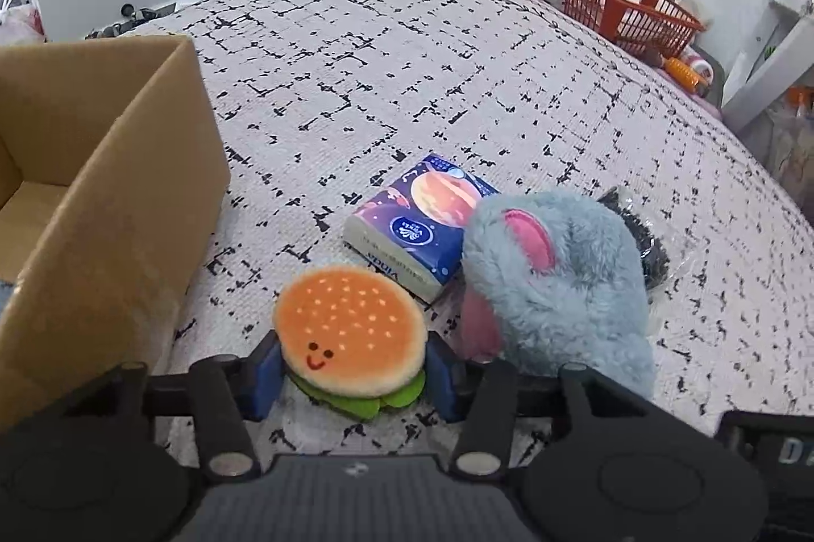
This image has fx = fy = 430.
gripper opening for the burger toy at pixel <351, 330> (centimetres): 4.5
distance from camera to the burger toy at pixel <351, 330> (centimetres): 13.0
